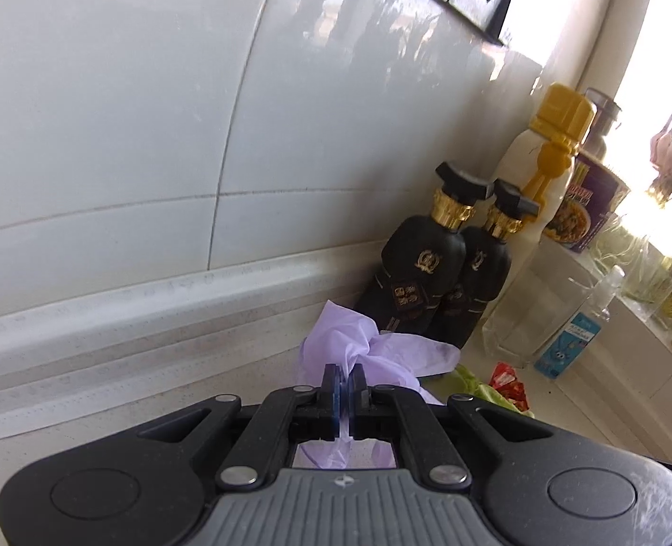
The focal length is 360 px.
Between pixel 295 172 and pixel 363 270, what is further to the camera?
pixel 363 270

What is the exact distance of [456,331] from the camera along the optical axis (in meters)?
0.287

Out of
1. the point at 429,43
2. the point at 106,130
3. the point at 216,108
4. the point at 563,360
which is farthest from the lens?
the point at 563,360

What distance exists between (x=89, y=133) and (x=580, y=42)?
490 mm

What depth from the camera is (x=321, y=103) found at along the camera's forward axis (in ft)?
0.567

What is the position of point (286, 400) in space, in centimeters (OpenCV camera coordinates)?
(-1.4, 3.5, 9.3)

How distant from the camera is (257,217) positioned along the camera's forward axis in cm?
19.6

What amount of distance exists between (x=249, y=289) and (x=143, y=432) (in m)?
0.146

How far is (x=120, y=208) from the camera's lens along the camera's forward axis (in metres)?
0.138

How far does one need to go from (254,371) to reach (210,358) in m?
0.031

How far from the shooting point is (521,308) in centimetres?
32.9

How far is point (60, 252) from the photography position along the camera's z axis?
126 mm

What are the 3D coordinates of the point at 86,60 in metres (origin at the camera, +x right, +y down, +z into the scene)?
(-0.093, -0.080, 0.088)

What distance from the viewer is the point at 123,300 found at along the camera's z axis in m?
0.161

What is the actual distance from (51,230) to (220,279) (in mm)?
104

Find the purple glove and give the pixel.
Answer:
[384, 347]

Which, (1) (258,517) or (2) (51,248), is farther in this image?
(2) (51,248)

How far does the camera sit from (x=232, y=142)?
0.157 metres
